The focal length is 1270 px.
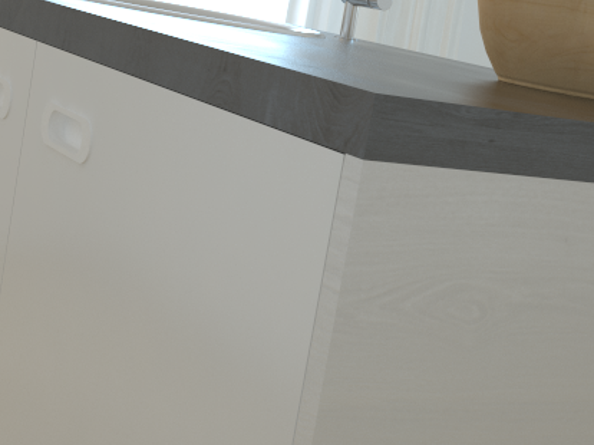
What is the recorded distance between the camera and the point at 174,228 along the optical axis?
0.96 meters

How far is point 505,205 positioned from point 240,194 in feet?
0.60

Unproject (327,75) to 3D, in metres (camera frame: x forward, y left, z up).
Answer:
(0.83, -0.02, 0.10)

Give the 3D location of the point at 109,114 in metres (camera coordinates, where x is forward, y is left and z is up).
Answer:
(1.08, 0.16, 0.09)

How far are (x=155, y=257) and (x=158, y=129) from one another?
0.10 metres

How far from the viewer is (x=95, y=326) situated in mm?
1075

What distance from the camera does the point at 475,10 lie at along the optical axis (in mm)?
4997

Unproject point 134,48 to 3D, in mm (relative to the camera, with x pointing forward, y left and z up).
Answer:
(1043, 134, 144)

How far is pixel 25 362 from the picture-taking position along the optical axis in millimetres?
1216

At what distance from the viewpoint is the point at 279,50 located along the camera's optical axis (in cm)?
104

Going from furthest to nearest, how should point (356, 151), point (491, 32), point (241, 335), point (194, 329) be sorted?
point (491, 32) → point (194, 329) → point (241, 335) → point (356, 151)

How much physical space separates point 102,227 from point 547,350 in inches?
16.0

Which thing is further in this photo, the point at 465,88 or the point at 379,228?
the point at 465,88

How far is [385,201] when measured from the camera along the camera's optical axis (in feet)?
2.49

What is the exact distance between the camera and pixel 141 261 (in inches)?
39.5

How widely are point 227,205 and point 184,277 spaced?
8 cm

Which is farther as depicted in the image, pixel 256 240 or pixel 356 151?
pixel 256 240

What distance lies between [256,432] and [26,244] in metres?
0.48

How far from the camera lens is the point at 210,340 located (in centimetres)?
90

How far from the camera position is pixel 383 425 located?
2.63ft

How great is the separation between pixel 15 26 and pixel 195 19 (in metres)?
0.21

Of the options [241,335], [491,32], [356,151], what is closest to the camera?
[356,151]

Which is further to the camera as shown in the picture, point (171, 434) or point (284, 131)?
point (171, 434)
